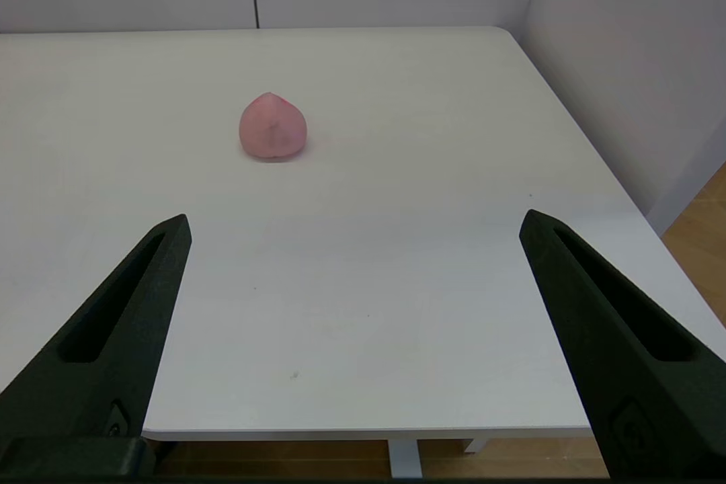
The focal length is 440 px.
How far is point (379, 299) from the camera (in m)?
0.297
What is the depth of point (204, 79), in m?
0.534
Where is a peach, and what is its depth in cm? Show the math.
Pixel: (273, 127)
Edges: (238, 127), (306, 127)
Apparent span = 306 − 238 = 68 px
Actual span ≈ 6.4 cm
Depth = focal length × actual span ÷ apparent span = 440 × 6.4 ÷ 68 = 41.4 cm
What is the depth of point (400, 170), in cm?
39.8
